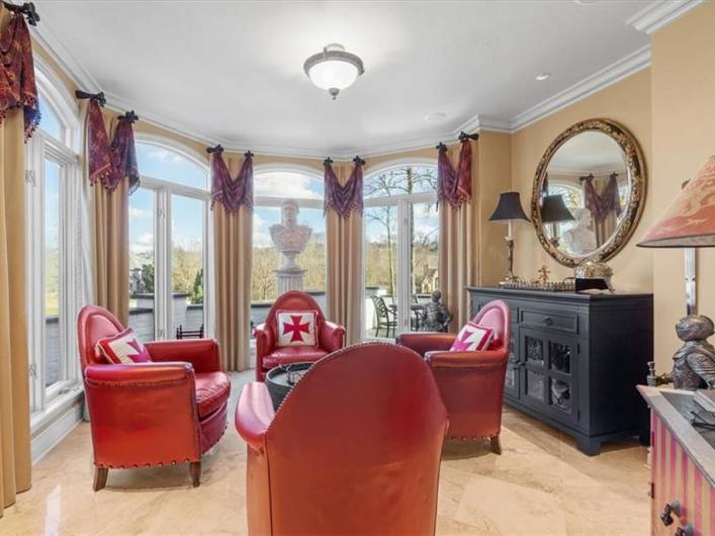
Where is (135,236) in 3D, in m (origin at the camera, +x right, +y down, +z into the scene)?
(-2.22, -0.32, 3.95)

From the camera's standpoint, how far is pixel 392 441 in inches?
46.1

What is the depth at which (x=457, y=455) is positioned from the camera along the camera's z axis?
8.43ft

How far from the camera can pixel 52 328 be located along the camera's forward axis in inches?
117

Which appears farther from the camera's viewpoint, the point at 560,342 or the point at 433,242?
the point at 433,242

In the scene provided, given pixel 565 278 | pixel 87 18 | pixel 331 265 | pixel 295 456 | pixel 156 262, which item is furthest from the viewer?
pixel 331 265

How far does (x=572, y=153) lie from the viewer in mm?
3407

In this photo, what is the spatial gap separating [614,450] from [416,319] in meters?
2.49

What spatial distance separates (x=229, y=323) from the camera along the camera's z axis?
4591mm

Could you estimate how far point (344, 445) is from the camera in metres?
1.13

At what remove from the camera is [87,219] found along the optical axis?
3071 millimetres

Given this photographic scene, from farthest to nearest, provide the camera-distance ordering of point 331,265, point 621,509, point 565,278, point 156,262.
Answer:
point 331,265 → point 156,262 → point 565,278 → point 621,509

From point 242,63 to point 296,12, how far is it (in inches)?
29.1

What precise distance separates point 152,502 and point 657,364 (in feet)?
9.52

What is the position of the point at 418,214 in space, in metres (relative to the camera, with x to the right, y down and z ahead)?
(0.73, -0.65, 4.93)

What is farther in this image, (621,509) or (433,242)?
(433,242)

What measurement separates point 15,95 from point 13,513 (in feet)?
6.57

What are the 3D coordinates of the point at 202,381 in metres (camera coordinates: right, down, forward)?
(-0.99, 0.72, 2.55)

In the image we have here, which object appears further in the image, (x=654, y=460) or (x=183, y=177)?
(x=183, y=177)

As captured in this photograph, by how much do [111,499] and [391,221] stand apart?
389 centimetres

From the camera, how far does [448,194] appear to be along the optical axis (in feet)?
14.2

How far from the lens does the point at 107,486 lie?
212 centimetres

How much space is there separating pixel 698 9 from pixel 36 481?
4.35 metres
